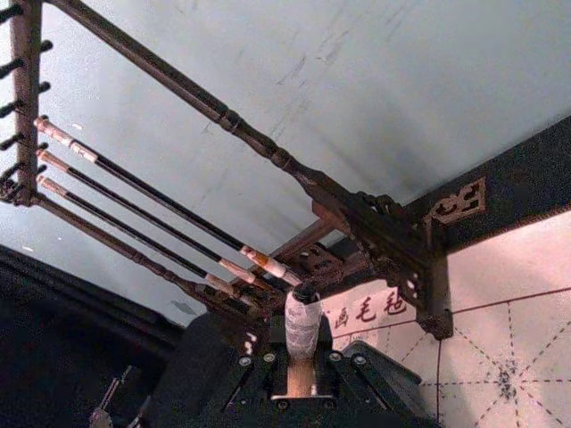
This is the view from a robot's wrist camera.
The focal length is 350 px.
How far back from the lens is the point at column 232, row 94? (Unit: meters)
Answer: approx. 0.343 m
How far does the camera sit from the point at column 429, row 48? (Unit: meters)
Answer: approx. 0.259 m
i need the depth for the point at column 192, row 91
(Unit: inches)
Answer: approx. 8.3 in
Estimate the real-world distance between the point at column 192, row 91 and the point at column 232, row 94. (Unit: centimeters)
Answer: approx. 13.8 cm
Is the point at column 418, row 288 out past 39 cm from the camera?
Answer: no
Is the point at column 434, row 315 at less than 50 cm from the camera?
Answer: yes
